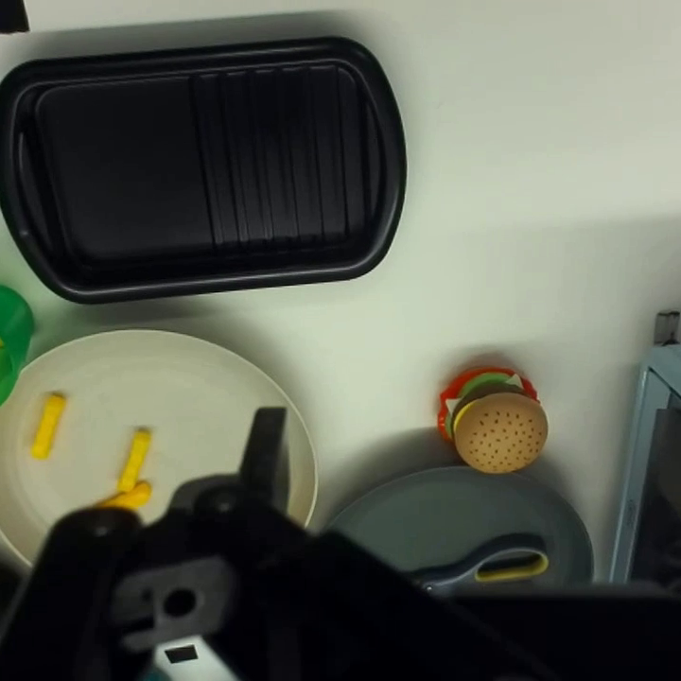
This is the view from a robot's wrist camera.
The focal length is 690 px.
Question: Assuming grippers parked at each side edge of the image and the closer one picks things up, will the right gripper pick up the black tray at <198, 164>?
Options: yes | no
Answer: no

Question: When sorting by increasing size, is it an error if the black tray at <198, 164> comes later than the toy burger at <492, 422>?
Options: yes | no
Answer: no

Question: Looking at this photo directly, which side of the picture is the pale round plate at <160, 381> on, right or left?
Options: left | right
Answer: left

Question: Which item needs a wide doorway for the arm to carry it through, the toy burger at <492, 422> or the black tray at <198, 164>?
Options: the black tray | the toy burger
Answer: the black tray

